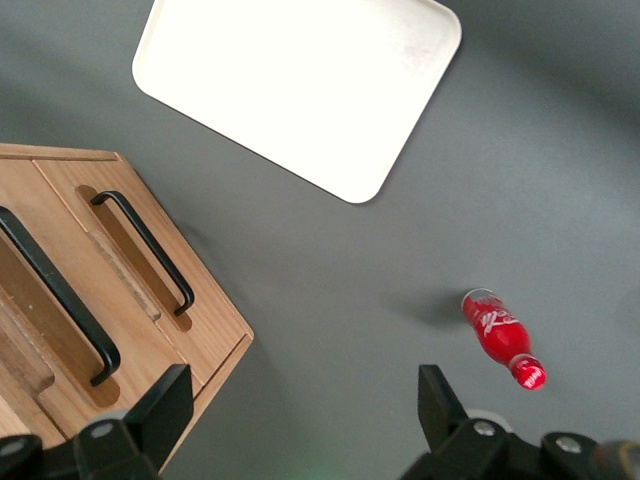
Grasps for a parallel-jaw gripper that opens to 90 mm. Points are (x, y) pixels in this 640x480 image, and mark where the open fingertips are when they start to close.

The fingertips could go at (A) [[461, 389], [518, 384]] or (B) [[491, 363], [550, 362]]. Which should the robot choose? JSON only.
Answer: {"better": "B", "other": "finger_hits_object"}

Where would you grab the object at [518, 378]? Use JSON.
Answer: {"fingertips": [[499, 373], [542, 349]]}

